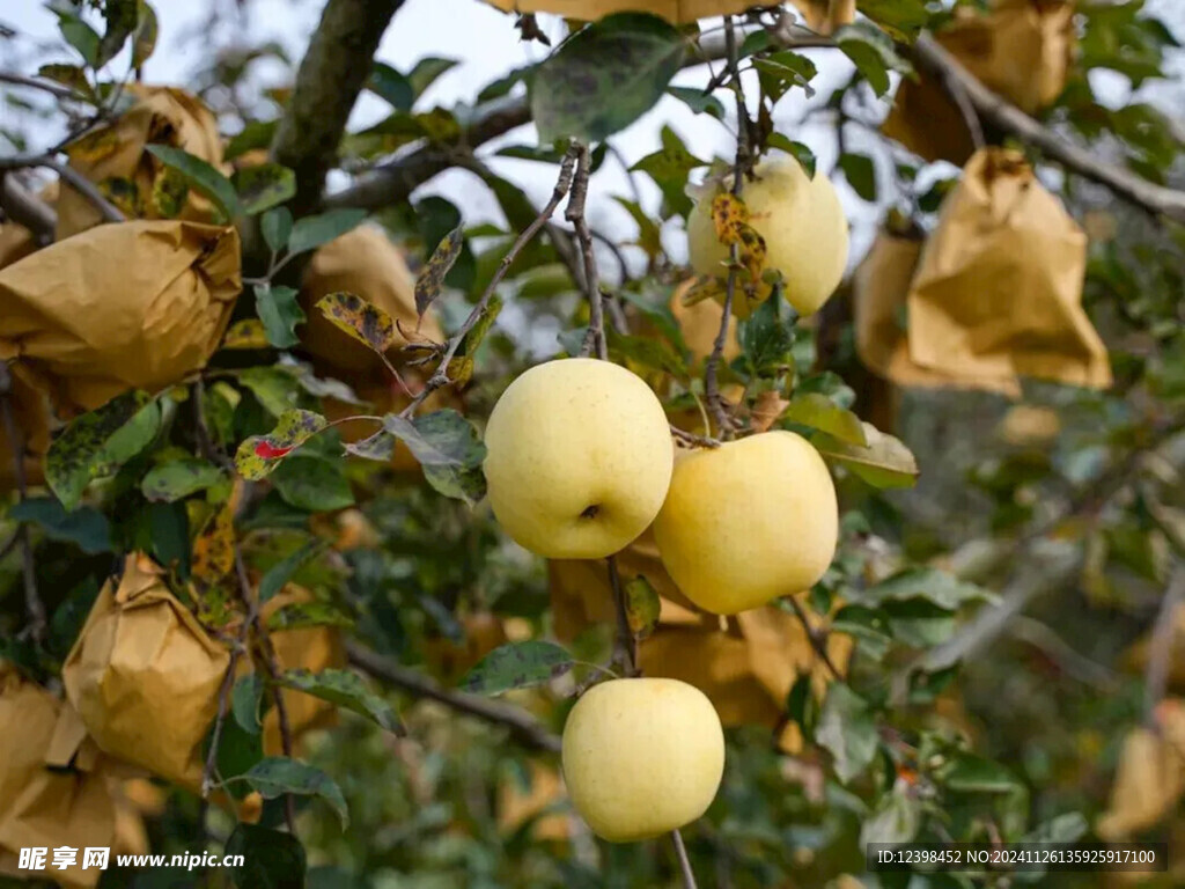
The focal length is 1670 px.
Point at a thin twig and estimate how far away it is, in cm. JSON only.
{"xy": [733, 250], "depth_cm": 76.8}
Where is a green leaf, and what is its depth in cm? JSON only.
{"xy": [603, 81], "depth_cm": 65.5}
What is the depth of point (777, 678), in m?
0.979
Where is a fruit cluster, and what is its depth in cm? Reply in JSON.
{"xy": [705, 543], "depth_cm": 72.6}
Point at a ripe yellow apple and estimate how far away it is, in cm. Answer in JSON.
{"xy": [578, 457], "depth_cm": 65.9}
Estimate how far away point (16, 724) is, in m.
0.848
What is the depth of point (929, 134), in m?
1.194
